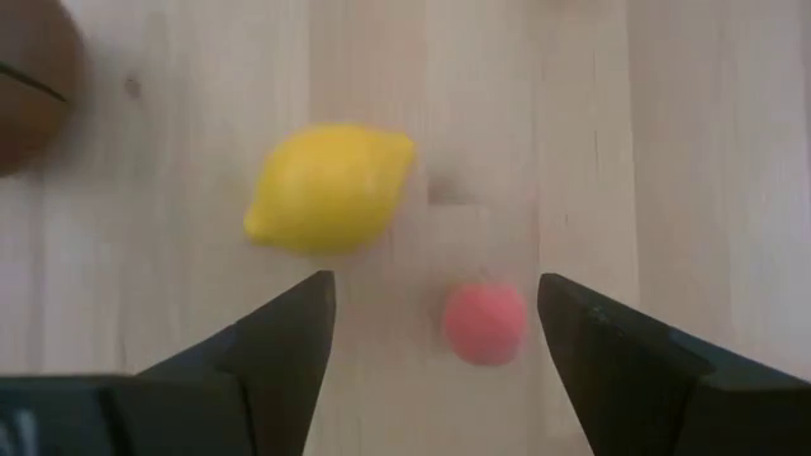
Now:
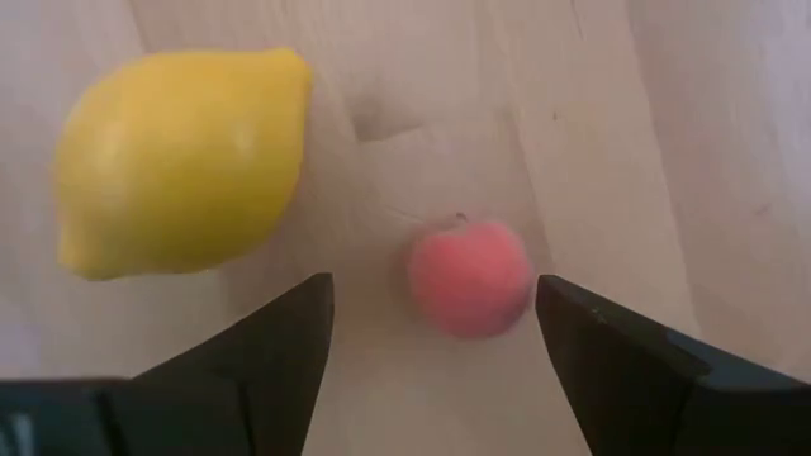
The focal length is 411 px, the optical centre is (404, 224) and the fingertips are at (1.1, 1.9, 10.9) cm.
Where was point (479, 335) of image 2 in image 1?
[486, 362]
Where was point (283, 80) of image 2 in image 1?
[396, 153]
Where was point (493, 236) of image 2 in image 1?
[505, 290]
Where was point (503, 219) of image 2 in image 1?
[515, 281]
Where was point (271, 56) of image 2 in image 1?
[393, 137]
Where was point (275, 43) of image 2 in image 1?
[395, 129]
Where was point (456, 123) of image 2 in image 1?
[498, 207]
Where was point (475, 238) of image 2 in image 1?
[495, 292]
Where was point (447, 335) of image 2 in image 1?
[463, 358]
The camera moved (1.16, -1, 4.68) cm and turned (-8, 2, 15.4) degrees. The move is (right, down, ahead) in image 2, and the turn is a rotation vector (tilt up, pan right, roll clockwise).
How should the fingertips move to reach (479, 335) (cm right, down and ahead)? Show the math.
Same point in image 1: (486, 362)
Lens distortion: small
With the camera's turn undone = (486, 362) rotated by (8, -2, -15.4) degrees = (494, 277)
Shift in y = 277 - 335 = -58 px
Pixels from centre = 277 - 224 = 53 px
Depth = (focal length · move down - pixels from centre · move ahead) / shift = (411 · (-1) - 53 · 4.68) / (-58) = (-411 - 248.04) / (-58) = -659.04 / (-58) = 11.4 cm
Right of the camera = (x - centre x) · depth / focal length = (479 - 404) · 11.4 / 411 = 2.1 cm
Down from the camera = (y - centre y) · depth / focal length = (335 - 224) · 11.4 / 411 = 3.1 cm
From the fingertips = (right, down, depth) - fingertips = (2.1, 3.1, 11.4) - (1.1, 1.9, 10.9) = (1.0, 1.2, 0.5) cm
Is that point where the fingertips would close? maybe
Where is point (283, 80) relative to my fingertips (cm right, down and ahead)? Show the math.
Same point in image 1: (396, 153)
Lens distortion: small
With the camera's turn undone = (396, 153) rotated by (8, -2, -15.4) degrees = (354, 99)
Shift in x = 354 - 283 = 71 px
Pixels from centre = 354 - 404 = -50 px
Depth = (focal length · move right - pixels from centre · move ahead) / shift = (411 · 1.16 - (-50) · 4.68) / 71 = (476.76 - (-234)) / 71 = 710.76 / 71 = 10.0 cm
Right of the camera = (x - centre x) · depth / focal length = (283 - 404) · 10.0 / 411 = -2.9 cm
Down from the camera = (y - centre y) · depth / focal length = (80 - 224) · 10.0 / 411 = -3.5 cm
From the fingertips = (right, down, depth) - fingertips = (-2.9, -3.5, 10.0) - (1.1, 1.9, 10.9) = (-4.0, -5.4, -0.9) cm
Is that point where the fingertips would close? no
